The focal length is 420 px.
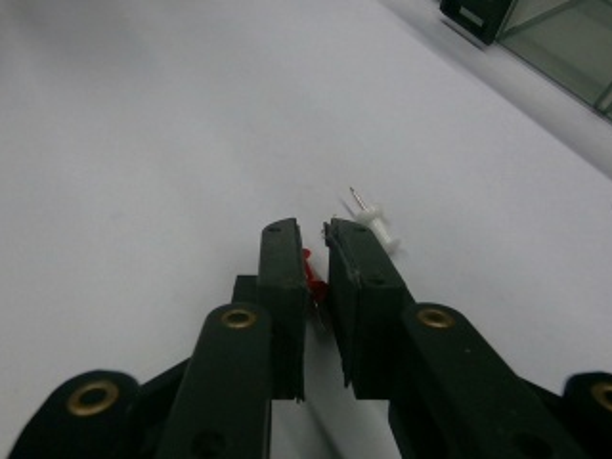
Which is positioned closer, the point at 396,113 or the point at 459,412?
the point at 459,412

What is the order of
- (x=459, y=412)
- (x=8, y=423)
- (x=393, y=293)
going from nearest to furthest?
(x=459, y=412) → (x=393, y=293) → (x=8, y=423)

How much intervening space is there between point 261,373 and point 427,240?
8.2 centimetres

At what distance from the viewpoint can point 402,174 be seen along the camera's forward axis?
0.136 metres

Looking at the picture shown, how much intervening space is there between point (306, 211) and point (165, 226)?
1.69 inches

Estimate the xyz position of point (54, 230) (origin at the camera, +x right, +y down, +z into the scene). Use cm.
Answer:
(-7.6, 0.0, 12.1)

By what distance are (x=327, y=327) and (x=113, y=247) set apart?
2.68 inches

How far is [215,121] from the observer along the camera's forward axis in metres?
0.145

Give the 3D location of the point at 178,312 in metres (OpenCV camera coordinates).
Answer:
(-0.034, 0.022, 0.110)

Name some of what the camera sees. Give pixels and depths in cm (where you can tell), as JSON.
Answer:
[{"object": "red pushpin", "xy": [312, 278]}, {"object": "white sheet", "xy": [111, 144], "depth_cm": 13.9}, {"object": "white pushpin", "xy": [375, 228]}]

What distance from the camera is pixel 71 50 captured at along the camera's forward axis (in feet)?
0.539

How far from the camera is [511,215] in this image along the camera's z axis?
0.129m

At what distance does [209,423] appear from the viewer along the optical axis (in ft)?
0.154

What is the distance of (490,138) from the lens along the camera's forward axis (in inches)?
5.71

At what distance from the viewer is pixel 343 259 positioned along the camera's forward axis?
0.082m

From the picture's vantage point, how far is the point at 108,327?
0.107m

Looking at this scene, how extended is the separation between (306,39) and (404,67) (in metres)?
0.041

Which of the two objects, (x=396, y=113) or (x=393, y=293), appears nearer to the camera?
(x=393, y=293)
